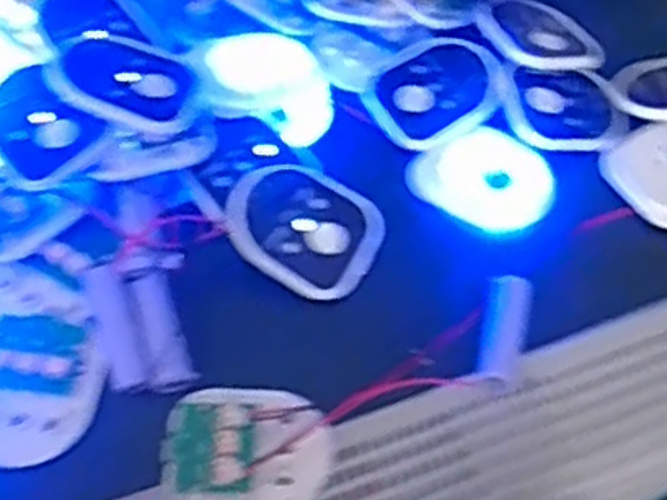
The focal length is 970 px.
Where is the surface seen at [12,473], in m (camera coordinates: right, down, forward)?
(-0.116, 0.081, 0.355)

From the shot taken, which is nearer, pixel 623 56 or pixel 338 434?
pixel 338 434

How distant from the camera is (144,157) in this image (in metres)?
0.39

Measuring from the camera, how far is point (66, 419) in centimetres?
36.4

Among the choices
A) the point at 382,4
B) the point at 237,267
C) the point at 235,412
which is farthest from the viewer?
the point at 382,4

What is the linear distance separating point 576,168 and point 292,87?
0.13 metres

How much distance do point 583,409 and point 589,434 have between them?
0.033 ft

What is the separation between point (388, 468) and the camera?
0.36m

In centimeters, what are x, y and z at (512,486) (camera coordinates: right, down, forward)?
(6.6, 8.7, 35.5)

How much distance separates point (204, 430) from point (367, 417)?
0.06 meters

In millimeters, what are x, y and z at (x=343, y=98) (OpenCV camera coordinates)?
(5, -69, 443)

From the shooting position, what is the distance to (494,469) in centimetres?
35.8

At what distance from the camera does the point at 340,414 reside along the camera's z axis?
36.3 centimetres

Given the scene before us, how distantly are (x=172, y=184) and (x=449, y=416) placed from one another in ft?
0.48

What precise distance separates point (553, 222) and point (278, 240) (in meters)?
0.12

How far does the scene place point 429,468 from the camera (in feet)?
1.18

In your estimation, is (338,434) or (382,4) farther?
(382,4)

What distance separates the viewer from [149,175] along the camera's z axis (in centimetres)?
39.4

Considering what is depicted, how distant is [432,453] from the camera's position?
361 mm

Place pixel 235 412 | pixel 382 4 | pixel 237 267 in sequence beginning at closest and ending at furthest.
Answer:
pixel 235 412, pixel 237 267, pixel 382 4

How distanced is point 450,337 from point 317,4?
0.552 feet

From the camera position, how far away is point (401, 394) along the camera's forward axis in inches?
14.57

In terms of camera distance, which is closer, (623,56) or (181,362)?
(181,362)
